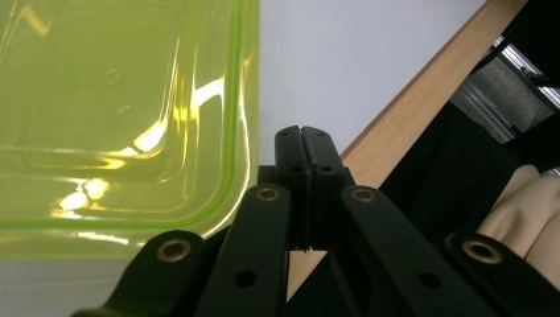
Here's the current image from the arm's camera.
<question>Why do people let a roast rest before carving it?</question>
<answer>Resting helps the meat hold on to its juices when it's cut.</answer>
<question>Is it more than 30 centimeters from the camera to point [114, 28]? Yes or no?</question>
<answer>No</answer>
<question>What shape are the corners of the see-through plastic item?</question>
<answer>The corner in view is rounded.</answer>
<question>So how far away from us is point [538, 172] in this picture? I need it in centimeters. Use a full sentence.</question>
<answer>From the lens, point [538, 172] is about 32.0 centimeters away.</answer>
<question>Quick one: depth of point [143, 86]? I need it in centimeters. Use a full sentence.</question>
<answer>Point [143, 86] appears at a camera distance of 13.3 centimeters.</answer>
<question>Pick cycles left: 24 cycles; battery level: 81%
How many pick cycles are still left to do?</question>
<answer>24 cycles</answer>
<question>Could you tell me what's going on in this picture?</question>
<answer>A black gripper is held over a pale table with a wooden edge, right beside a shiny see-through yellow-green container.</answer>
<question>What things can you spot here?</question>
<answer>Yellow-green container, black gripper, pale table with wooden edge</answer>
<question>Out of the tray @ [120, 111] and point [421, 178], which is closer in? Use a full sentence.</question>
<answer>Comparing the tray @ [120, 111] and point [421, 178], the smaller distance from the camera belongs to the tray @ [120, 111].</answer>
